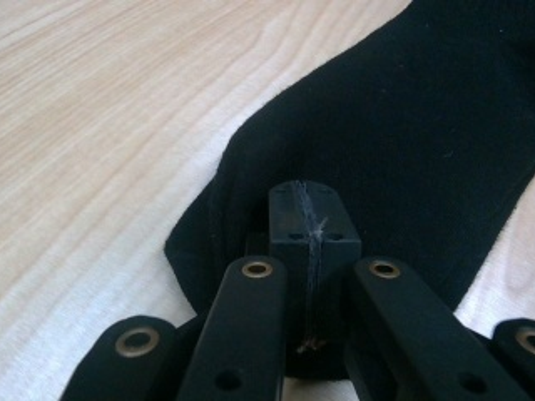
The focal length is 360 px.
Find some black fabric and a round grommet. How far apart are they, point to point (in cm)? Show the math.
Black fabric: pixel (423, 124), depth ≈ 12.6 cm
Round grommet: pixel (139, 340), depth ≈ 6.0 cm
Offset across the image ≈ 9.1 cm
Depth offset = 12.6 - 6.0 = 6.6 cm
Total distance = √(offset across the image² + depth offset²) = √(9.1² + 6.6²) = 11.2 cm
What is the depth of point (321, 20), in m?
0.168
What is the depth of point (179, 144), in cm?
13.2
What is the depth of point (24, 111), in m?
0.137
